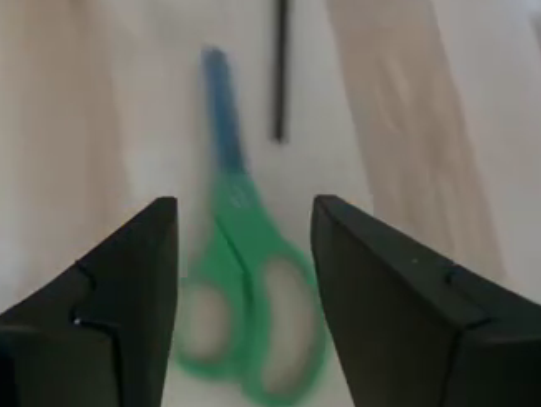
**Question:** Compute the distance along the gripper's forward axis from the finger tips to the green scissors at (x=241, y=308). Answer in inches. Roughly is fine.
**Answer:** 2in.

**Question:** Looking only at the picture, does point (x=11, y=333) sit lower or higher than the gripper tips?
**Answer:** Lower.

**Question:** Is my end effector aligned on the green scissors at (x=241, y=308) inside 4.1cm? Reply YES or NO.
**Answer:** NO.

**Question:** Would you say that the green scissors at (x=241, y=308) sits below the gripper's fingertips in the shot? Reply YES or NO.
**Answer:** YES.

